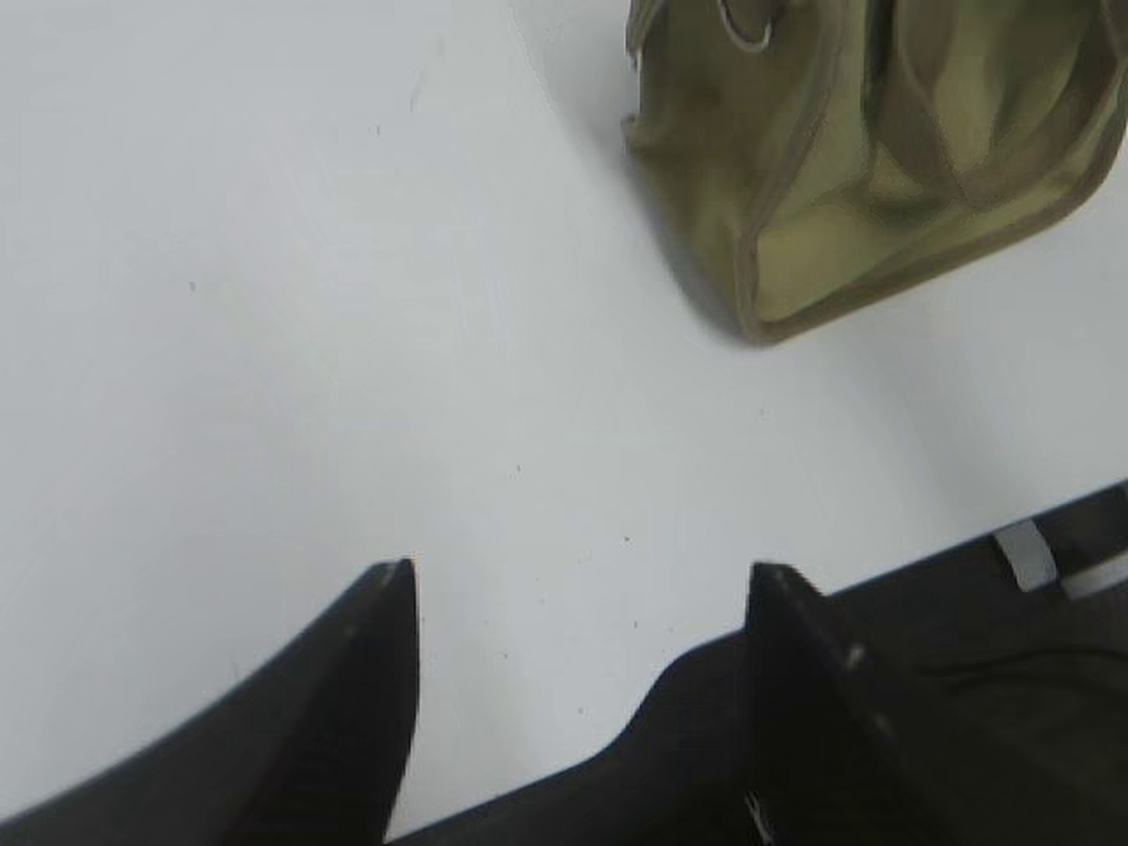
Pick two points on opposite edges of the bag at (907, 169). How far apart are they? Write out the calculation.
Real size ≈ 22.9 cm
Edges: (642, 169), (1107, 169)
Apparent size = 1107 - 642 = 465 px
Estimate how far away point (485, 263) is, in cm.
43.2
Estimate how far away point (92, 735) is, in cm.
34.2
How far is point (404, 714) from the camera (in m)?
0.11
